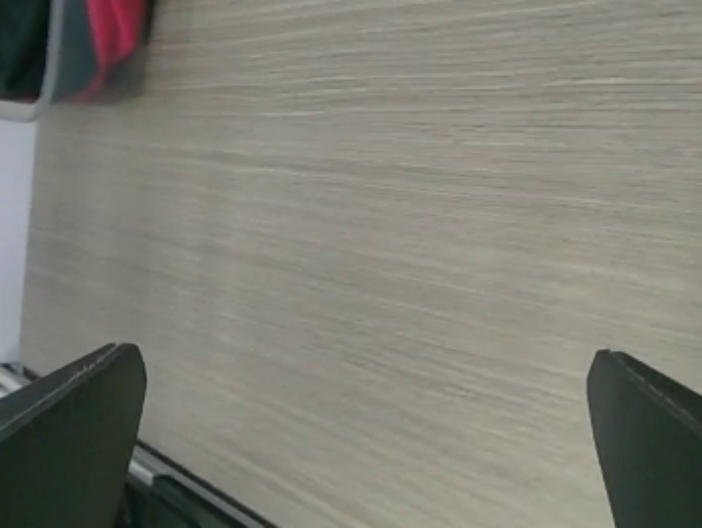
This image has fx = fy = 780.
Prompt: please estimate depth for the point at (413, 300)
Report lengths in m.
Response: 0.412

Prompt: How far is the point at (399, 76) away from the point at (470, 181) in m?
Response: 0.077

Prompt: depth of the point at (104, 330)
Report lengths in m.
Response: 0.661

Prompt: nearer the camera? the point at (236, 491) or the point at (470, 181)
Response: point at (470, 181)

